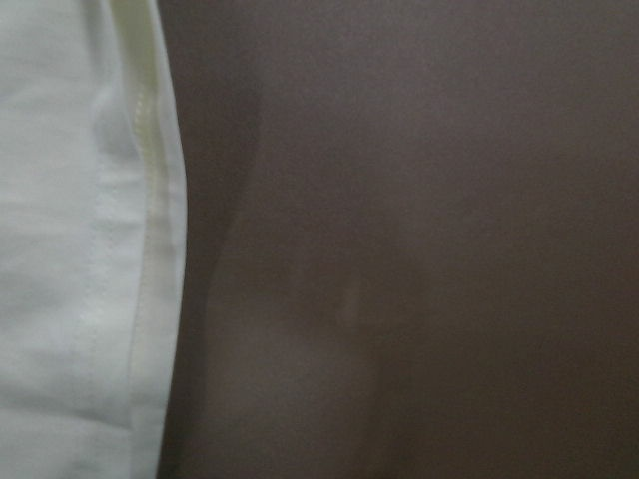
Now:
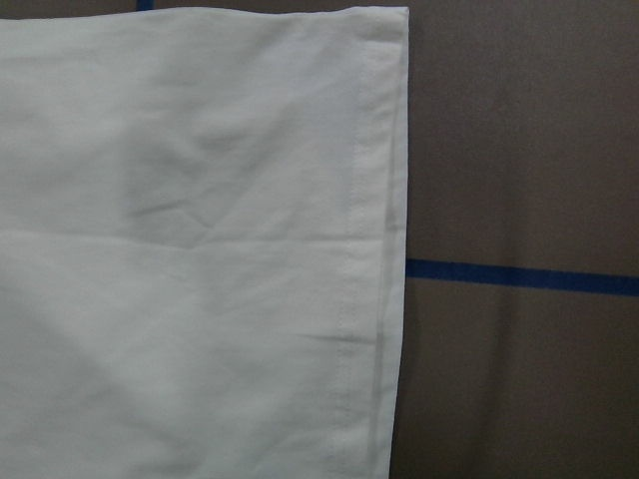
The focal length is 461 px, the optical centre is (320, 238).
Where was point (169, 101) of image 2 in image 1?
out of view
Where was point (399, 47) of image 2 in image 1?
out of view
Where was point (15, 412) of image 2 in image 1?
out of view
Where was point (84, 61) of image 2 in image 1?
out of view
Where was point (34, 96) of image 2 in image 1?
out of view
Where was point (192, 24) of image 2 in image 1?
out of view
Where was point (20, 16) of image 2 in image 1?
out of view
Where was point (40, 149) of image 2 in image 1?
out of view
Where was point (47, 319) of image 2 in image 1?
out of view
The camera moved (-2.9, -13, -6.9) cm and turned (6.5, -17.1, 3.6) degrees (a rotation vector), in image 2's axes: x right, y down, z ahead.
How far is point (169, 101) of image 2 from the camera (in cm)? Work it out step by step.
In image 1: out of view, so can't triangulate
Depth ≈ 26.2 cm
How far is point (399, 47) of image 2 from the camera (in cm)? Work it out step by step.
In image 1: out of view, so can't triangulate
Depth ≈ 24.8 cm
